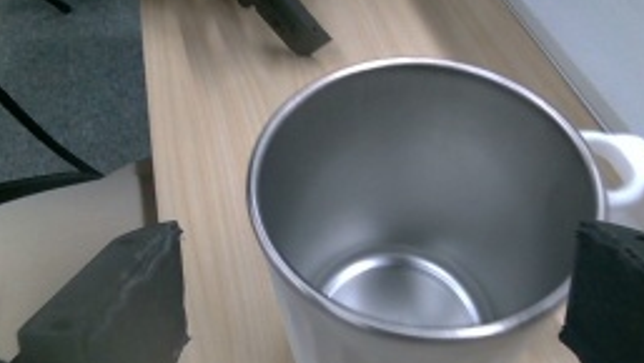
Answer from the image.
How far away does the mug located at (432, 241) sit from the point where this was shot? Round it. 8 in
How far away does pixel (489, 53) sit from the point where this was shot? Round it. 12 in
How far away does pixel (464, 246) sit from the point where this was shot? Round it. 8 in
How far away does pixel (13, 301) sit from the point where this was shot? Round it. 12 in
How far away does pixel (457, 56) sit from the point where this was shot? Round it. 12 in
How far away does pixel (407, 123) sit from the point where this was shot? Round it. 7 in
